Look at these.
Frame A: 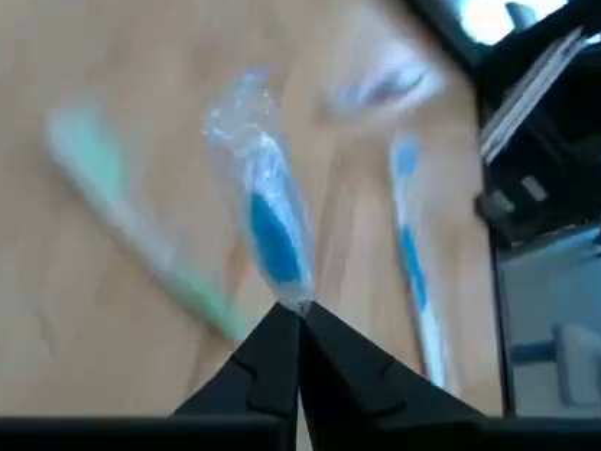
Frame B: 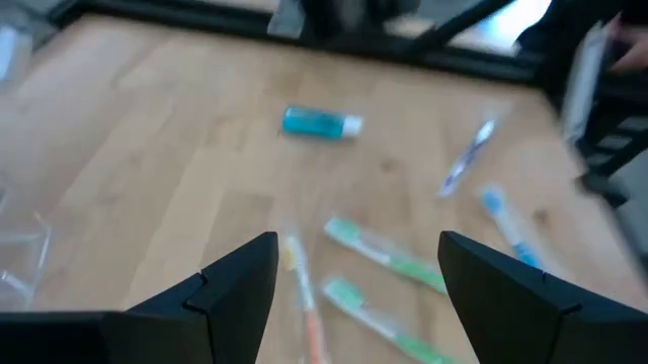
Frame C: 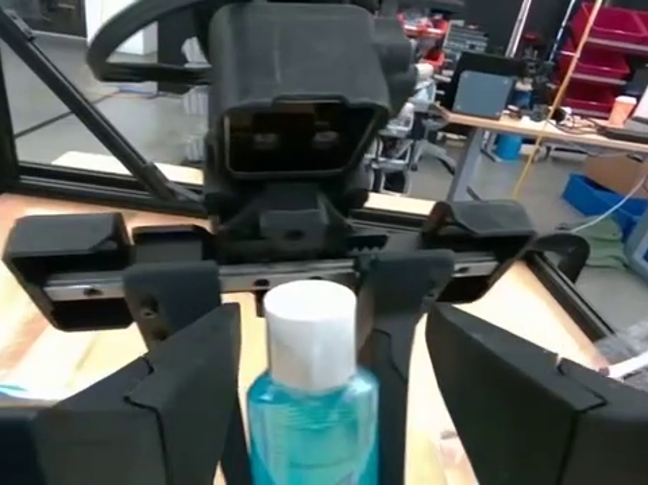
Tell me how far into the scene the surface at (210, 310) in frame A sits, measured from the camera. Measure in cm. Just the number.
19
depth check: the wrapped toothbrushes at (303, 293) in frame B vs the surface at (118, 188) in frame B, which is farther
surface at (118, 188) in frame B
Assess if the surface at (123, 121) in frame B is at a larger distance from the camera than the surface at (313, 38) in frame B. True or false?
False
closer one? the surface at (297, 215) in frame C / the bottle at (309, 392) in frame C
bottle at (309, 392) in frame C
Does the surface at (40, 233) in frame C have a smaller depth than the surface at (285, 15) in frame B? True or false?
True
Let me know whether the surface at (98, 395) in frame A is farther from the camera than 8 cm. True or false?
True
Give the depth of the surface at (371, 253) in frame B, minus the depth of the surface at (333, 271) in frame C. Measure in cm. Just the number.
13
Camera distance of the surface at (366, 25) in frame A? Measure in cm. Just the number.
43
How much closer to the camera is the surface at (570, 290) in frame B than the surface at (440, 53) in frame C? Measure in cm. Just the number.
196
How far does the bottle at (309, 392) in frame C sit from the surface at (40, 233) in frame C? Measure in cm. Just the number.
10
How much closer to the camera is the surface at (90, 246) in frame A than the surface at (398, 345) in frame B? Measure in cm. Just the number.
9
